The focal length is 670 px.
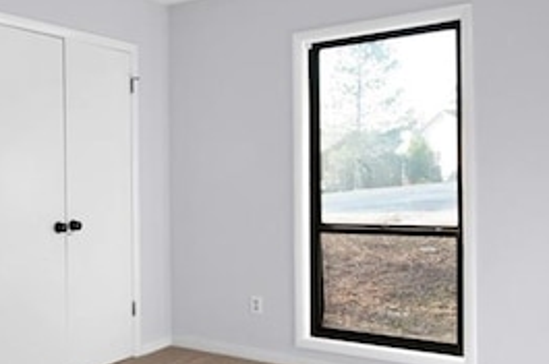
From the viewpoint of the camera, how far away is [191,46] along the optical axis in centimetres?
482

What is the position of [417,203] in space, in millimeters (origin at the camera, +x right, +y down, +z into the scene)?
(808, 130, 4195)

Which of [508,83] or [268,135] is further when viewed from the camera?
[268,135]

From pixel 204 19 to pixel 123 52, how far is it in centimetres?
67

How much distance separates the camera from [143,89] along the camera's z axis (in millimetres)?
4642

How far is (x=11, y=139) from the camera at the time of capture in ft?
11.8

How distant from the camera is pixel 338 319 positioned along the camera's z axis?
14.7 feet

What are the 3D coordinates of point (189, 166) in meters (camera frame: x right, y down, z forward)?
(-0.62, -0.11, 4.82)

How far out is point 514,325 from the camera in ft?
12.6

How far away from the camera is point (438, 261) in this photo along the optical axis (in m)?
4.19

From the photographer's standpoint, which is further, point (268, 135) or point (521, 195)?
point (268, 135)

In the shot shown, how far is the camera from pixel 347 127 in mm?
4437

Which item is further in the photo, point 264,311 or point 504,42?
point 264,311

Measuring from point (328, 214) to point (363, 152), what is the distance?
0.45m

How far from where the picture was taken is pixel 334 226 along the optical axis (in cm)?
443

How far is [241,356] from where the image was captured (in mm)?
4626

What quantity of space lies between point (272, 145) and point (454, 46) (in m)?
1.23

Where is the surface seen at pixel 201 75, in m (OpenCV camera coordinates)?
(-0.53, -0.76, 4.77)

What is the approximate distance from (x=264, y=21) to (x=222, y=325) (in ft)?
6.90

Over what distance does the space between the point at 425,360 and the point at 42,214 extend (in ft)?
7.77

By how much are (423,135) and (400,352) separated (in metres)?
1.28
